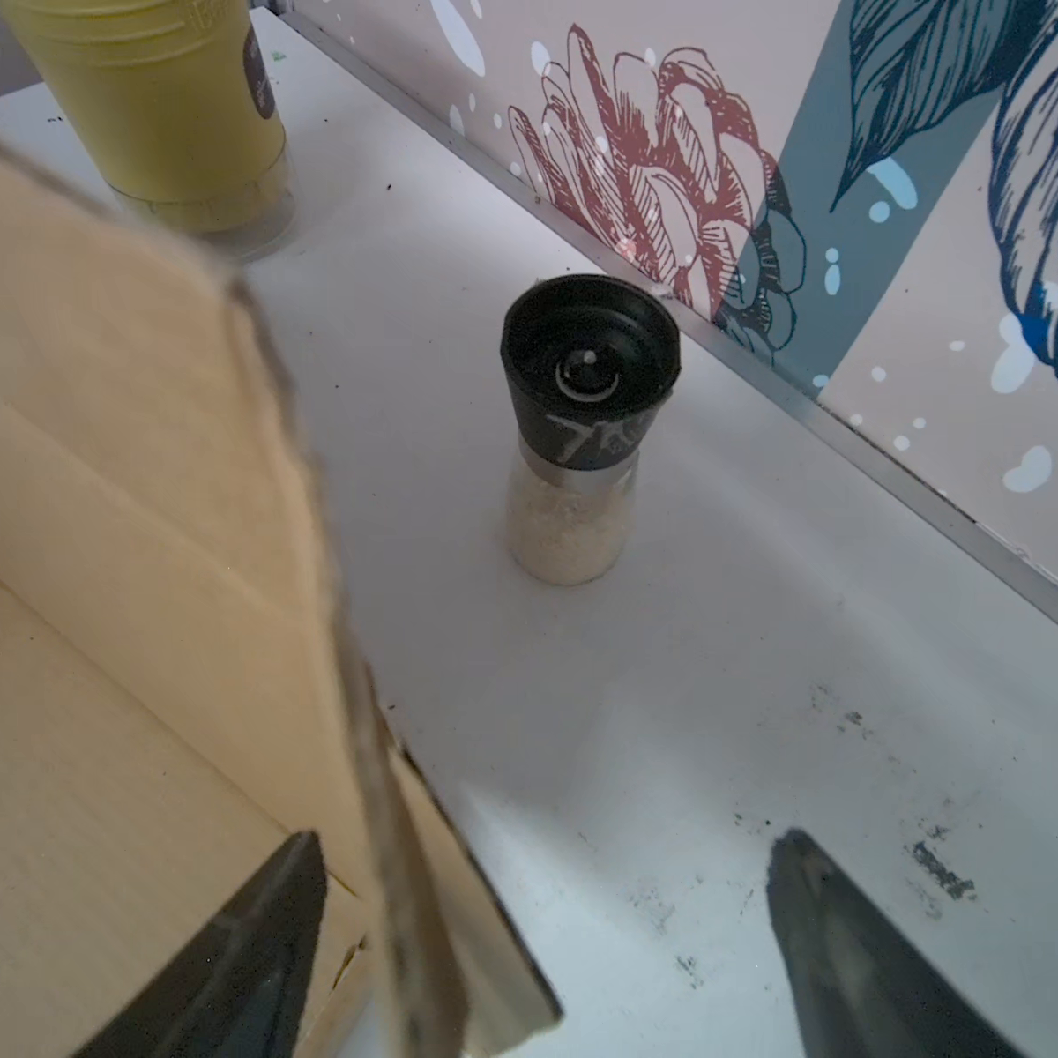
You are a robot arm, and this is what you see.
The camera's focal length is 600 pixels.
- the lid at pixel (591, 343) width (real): 57mm.
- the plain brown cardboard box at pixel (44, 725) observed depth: 256mm.
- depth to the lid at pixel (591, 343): 212mm.
